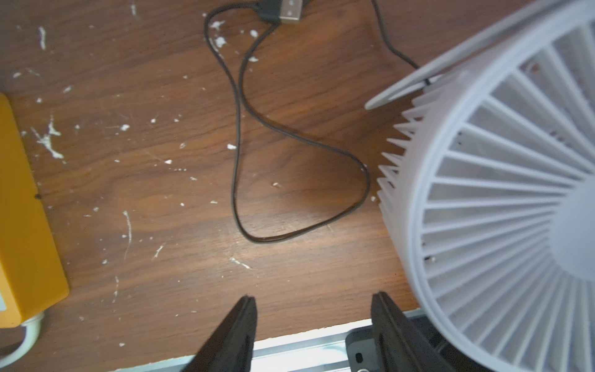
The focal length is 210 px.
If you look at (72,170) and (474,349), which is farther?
(72,170)

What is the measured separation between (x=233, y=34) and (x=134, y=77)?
0.078 m

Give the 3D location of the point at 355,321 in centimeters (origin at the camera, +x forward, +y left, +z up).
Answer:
(19.5, -4.8, -11.7)

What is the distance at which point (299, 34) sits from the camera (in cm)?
14.2

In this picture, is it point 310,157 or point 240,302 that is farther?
point 310,157

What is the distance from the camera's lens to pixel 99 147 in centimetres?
16.0

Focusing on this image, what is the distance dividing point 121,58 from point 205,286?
17.5 centimetres

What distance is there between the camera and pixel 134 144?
15.9cm

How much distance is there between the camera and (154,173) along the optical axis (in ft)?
0.535

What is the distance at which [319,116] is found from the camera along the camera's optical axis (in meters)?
0.153

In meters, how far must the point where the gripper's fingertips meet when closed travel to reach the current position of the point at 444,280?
0.062

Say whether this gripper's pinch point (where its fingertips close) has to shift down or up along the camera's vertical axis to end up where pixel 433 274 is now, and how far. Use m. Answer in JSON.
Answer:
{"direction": "up", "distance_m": 0.018}

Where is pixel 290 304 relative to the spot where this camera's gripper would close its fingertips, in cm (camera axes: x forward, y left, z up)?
(8.9, 1.2, -4.6)

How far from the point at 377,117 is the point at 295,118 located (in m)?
0.060

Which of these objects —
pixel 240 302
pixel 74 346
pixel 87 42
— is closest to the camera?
pixel 240 302

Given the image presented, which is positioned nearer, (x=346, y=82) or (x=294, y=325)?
(x=346, y=82)

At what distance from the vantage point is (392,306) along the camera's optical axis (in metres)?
0.085

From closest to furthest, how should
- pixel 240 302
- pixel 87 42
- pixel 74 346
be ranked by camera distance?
pixel 240 302
pixel 87 42
pixel 74 346

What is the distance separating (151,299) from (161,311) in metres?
0.013

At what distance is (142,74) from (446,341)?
28.2 centimetres

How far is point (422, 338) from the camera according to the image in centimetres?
7.6

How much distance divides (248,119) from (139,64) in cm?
8.4

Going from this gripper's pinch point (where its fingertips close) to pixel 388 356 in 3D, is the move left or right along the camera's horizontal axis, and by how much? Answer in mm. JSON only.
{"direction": "right", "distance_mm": 27}

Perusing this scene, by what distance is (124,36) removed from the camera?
0.145 metres

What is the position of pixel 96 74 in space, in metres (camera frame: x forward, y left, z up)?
(0.150, 0.150, 0.076)

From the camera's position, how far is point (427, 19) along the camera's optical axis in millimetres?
139

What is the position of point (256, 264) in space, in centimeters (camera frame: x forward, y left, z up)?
(17.7, 4.0, -6.1)
